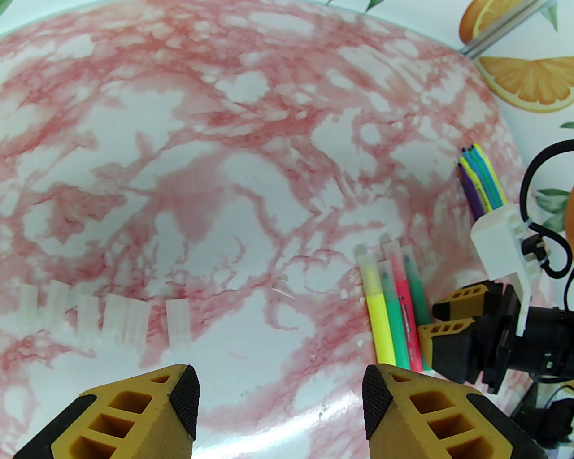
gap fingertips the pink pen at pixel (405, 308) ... 194 millimetres
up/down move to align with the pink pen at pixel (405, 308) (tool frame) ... down: 90 millimetres
